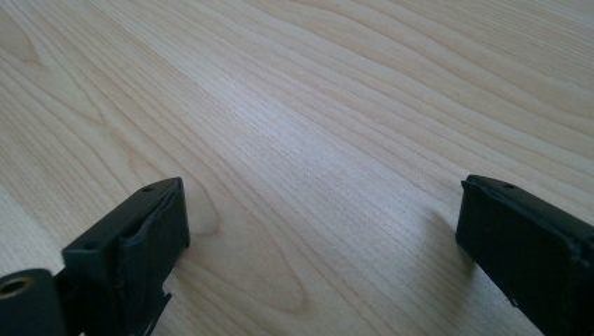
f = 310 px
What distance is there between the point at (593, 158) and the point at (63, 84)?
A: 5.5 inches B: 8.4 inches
B
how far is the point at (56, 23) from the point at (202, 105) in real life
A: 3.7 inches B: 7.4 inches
A
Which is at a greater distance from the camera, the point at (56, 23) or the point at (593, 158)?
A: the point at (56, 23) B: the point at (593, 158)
A
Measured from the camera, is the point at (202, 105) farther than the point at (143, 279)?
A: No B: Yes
B
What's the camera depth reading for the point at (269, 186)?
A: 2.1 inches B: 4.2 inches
B
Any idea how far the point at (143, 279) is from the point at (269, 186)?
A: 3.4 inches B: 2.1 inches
B
